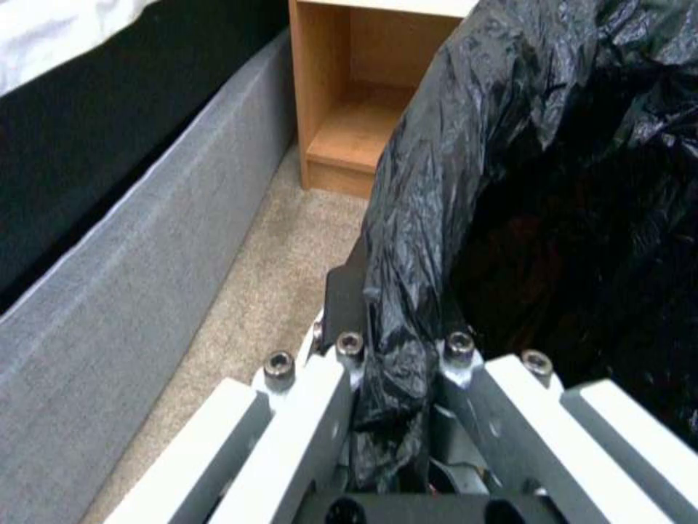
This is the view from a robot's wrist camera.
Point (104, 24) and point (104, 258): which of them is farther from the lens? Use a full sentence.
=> Out of point (104, 24) and point (104, 258), the one further from the camera is point (104, 258).
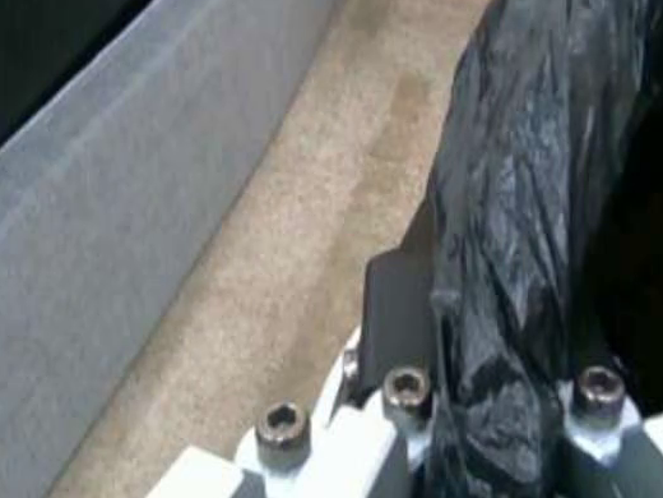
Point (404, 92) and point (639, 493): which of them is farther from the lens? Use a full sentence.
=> Out of point (404, 92) and point (639, 493), the one further from the camera is point (404, 92).
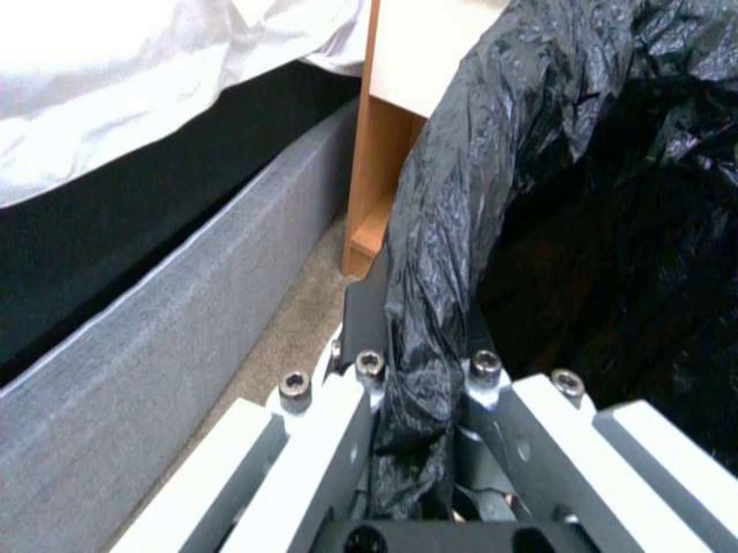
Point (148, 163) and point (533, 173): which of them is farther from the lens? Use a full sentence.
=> Out of point (148, 163) and point (533, 173), the one further from the camera is point (148, 163).
